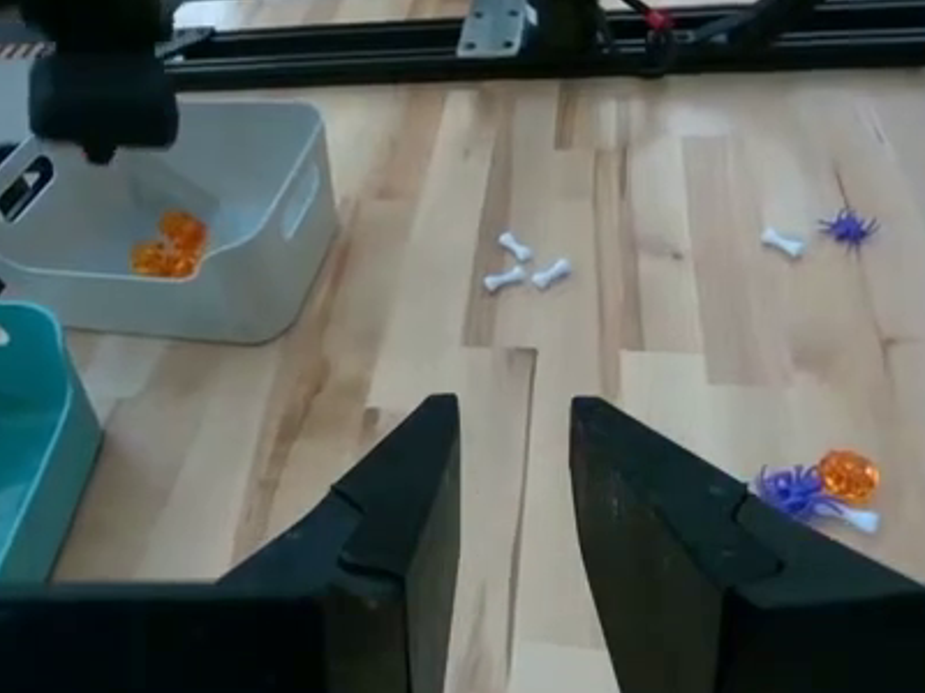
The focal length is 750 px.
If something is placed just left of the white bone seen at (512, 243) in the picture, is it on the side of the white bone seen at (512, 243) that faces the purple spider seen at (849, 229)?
no

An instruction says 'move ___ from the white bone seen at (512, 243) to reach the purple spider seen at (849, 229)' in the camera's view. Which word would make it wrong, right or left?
left

